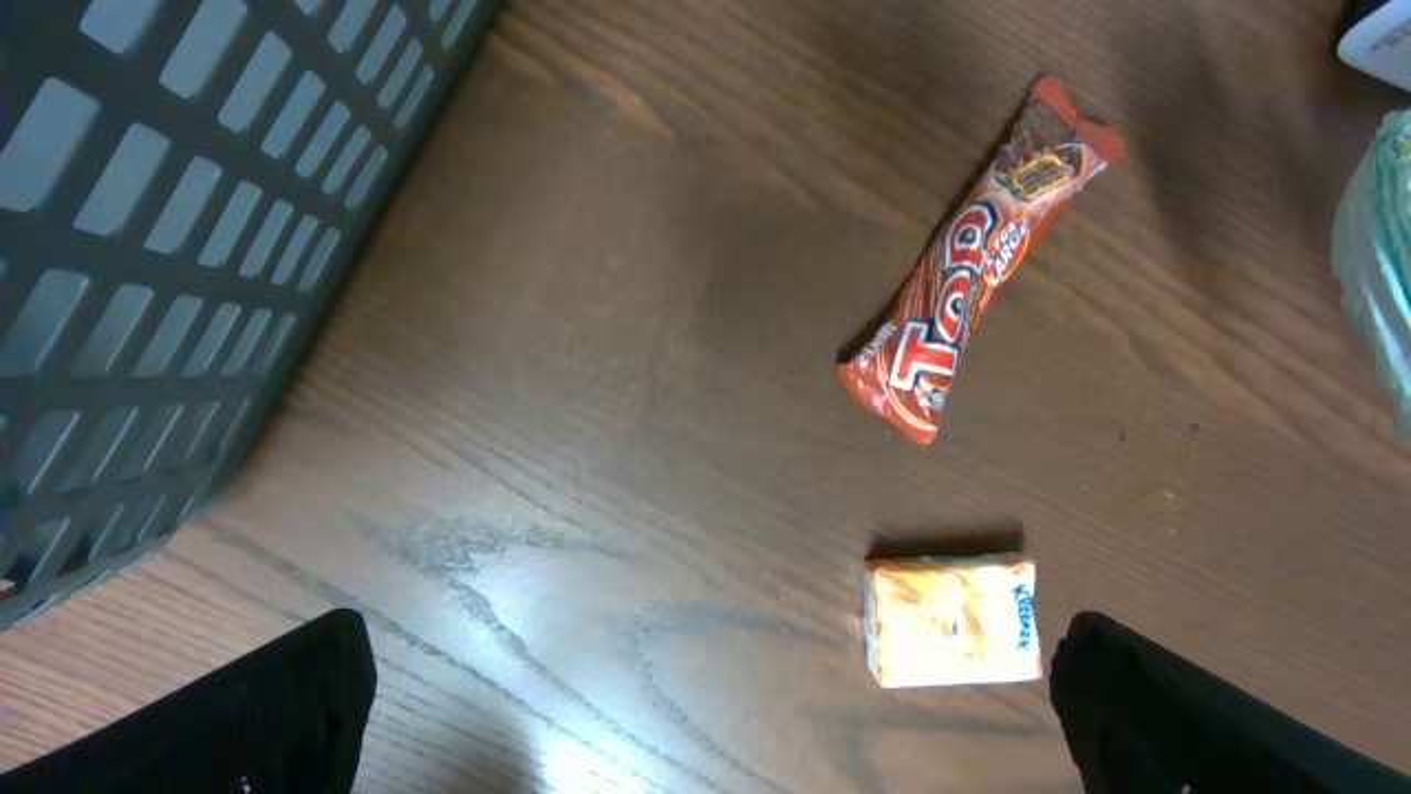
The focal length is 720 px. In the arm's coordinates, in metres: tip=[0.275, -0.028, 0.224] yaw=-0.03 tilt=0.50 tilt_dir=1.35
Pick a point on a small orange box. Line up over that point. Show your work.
Small orange box: pixel (949, 618)
Where the gripper would land: (657, 490)
Offset right in the image ≈ 0.125 m
Offset up in the image ≈ -0.052 m
Image right, in the arm's axes = (cos(yaw), sin(yaw)) = (cos(-0.03), sin(-0.03)) = (1.000, -0.030)
Image up, in the arm's axes = (-sin(yaw), cos(yaw)) = (0.030, 1.000)
Move = offset right × image right + offset up × image up = 0.125 × (1.000, -0.030) + (-0.052) × (0.030, 1.000) = (0.123, -0.056) m
Target = tip + move = (0.275, -0.028) + (0.123, -0.056) = (0.398, -0.084) m
Length of the move = √(0.123² + (-0.056)²) = 0.135 m
Lined up to begin with (within 0.02 m)? 0.135 ≥ 0.02, so no
